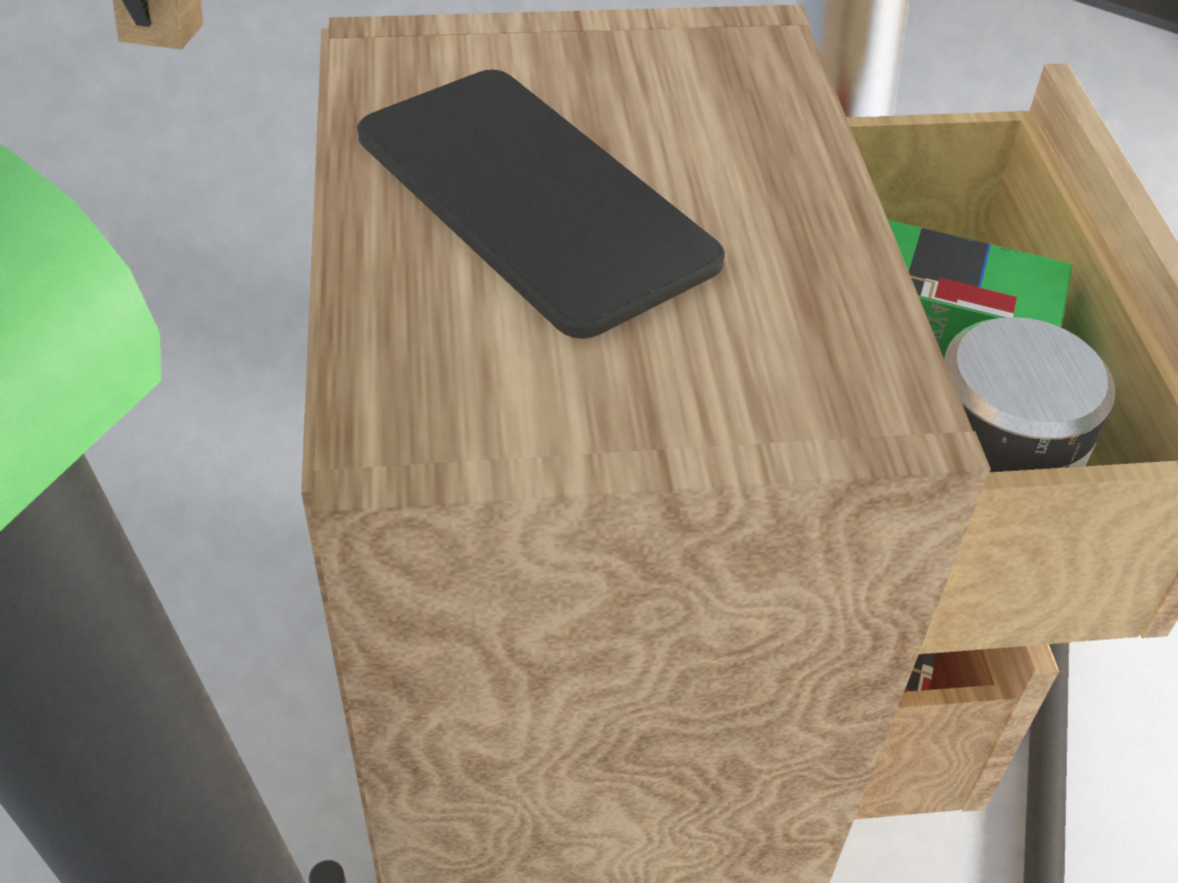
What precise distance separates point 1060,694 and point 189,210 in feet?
2.893

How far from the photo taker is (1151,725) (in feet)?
3.085

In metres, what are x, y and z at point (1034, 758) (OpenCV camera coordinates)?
(0.296, 0.211, 0.897)

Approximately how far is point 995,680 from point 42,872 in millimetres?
594

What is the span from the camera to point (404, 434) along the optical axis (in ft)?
1.475

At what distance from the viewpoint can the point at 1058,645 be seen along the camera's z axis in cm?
95.2

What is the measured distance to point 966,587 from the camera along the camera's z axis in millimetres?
548

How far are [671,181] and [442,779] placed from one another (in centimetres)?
26.5

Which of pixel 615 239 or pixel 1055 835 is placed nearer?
pixel 615 239

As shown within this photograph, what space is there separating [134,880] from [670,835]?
27.0 cm

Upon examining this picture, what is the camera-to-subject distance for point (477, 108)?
562 millimetres

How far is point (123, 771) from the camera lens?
401 millimetres

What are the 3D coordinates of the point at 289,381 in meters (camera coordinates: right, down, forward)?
(-0.253, -0.051, 1.136)

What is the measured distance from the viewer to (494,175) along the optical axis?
0.532 m

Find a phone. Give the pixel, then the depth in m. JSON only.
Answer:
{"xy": [541, 202], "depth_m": 0.522}

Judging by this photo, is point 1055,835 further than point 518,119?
Yes

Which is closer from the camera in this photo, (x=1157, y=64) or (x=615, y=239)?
(x=615, y=239)

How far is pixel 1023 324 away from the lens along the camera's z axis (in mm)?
541
